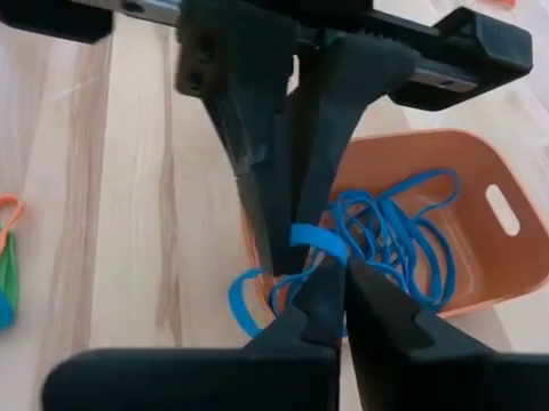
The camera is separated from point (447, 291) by 215 millimeters.
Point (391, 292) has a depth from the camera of 78 millimeters.
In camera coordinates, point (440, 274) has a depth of 224 millimeters.
